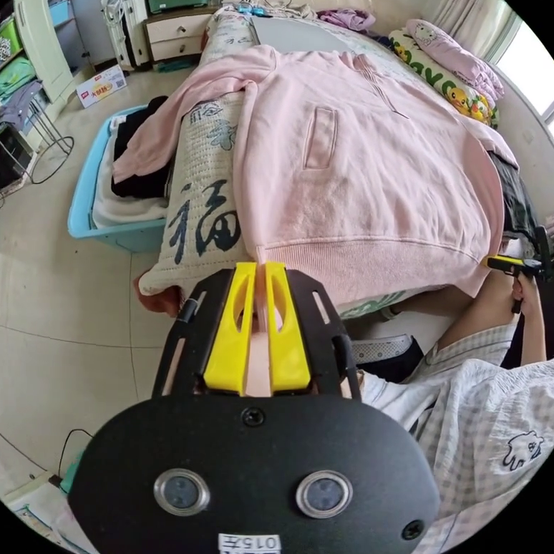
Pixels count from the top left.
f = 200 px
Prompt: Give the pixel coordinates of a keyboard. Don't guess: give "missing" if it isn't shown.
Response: missing

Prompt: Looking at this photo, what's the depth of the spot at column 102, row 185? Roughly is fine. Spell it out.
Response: forty-eight centimetres

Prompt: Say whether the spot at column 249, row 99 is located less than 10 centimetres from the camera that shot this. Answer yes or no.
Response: no

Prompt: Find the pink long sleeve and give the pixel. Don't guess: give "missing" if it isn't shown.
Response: column 349, row 167

